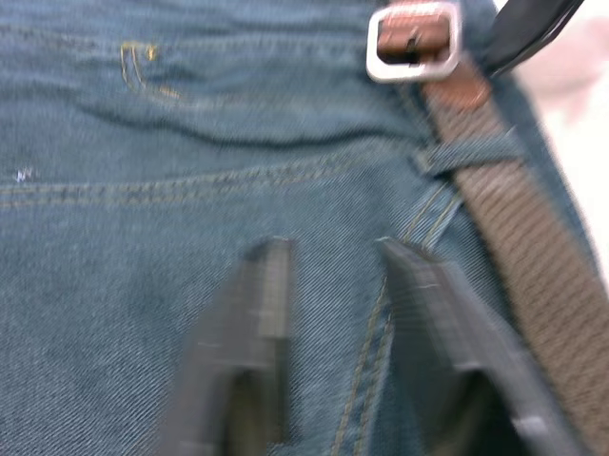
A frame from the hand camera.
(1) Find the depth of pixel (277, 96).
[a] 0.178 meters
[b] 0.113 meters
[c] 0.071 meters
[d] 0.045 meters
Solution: a
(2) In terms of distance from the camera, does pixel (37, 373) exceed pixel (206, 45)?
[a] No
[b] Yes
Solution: a
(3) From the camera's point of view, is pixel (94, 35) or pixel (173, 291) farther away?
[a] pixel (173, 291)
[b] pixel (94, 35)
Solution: b
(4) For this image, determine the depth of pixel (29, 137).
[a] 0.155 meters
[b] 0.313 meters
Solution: a
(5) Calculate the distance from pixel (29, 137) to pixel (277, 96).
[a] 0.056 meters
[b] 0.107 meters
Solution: b
